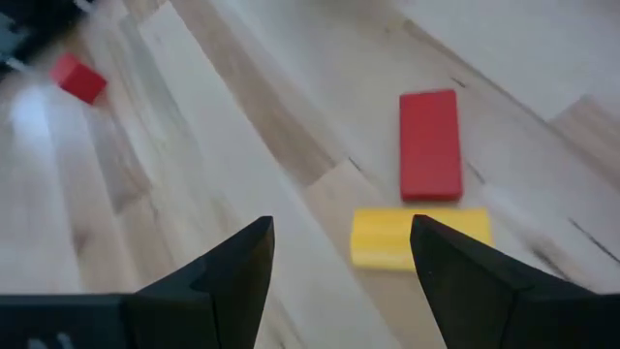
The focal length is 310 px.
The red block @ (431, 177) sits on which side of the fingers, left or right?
Right
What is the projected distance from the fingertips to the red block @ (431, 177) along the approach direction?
0.052 metres
